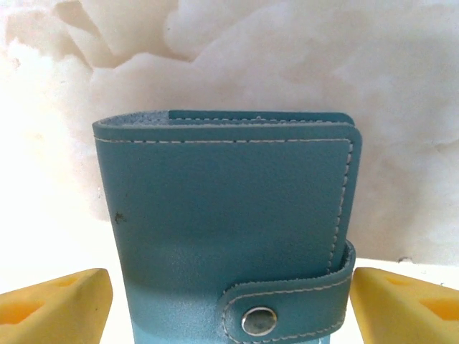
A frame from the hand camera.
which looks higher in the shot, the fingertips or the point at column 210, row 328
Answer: the fingertips
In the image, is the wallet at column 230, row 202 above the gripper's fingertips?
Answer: yes
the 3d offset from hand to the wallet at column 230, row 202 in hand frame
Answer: 0.0 cm to the left, 3.6 cm up, 0.8 cm back
